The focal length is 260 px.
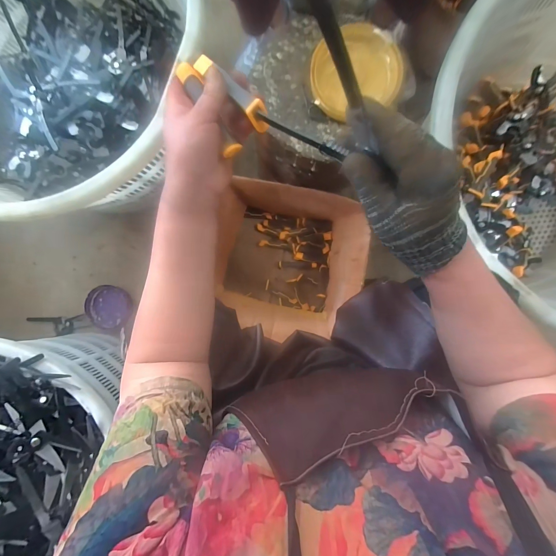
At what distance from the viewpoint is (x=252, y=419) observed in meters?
0.249

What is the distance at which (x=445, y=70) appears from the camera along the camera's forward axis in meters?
0.400

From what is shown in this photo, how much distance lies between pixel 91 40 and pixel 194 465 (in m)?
0.827

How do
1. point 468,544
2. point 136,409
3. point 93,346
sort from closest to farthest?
point 468,544, point 136,409, point 93,346

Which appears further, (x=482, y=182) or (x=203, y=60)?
(x=482, y=182)

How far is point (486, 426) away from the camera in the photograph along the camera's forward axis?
9.90 inches

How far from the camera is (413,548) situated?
0.156m

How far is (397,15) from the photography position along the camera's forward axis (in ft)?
1.972

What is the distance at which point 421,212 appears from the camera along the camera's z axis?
7.70 inches

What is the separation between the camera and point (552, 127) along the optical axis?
60.8cm

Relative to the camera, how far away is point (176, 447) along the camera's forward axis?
19.9 cm

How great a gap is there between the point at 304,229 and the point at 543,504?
58.0cm

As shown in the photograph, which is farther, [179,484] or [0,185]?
[0,185]

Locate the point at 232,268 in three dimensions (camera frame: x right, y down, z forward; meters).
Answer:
(-0.118, -0.024, 0.679)

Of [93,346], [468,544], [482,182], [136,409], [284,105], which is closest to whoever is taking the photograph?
[468,544]

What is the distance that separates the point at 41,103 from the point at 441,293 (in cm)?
75.5

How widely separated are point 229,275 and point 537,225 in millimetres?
841

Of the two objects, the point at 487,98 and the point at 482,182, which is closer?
the point at 482,182

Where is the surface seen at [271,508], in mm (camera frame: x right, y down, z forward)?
(-5, 160, 180)

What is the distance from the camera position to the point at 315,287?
69.5 centimetres

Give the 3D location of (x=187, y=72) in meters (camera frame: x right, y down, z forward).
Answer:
(-0.094, -0.212, 0.268)

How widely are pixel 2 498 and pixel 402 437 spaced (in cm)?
61.5

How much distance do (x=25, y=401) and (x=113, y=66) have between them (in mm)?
689
